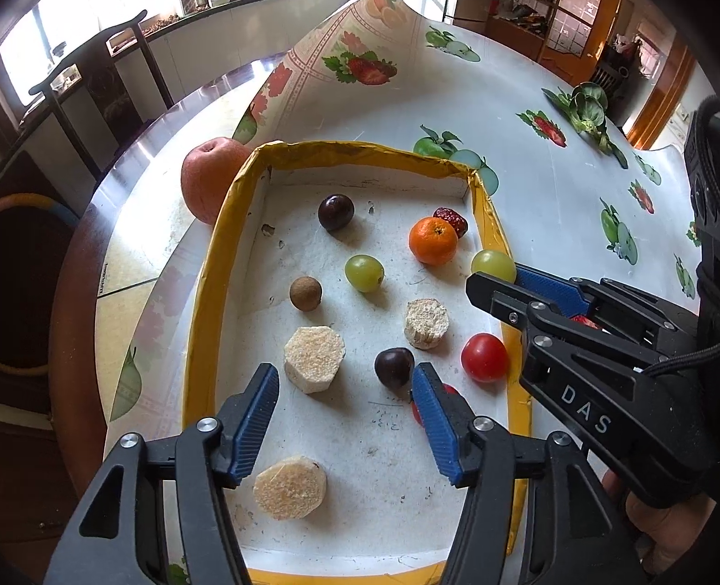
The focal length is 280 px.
The estimated depth of the point at (520, 300) from the camera is 11.5 cm.
The 3D distance between the point at (347, 289) and the point at (520, 300) comes to 11.7 cm.
Taking depth into account, the point at (331, 191) and the point at (536, 192) are 21.8 cm apart.
The point at (285, 384) is at a depth of 16.8 cm.
Looking at the point at (536, 192) and the point at (463, 224), the camera sits closer to the point at (463, 224).
The camera sees the point at (446, 234) at a depth of 19.0 cm.
The depth at the point at (331, 191) is 23.0 cm.
The z-distance from the camera to the point at (347, 289) is 19.9 cm.
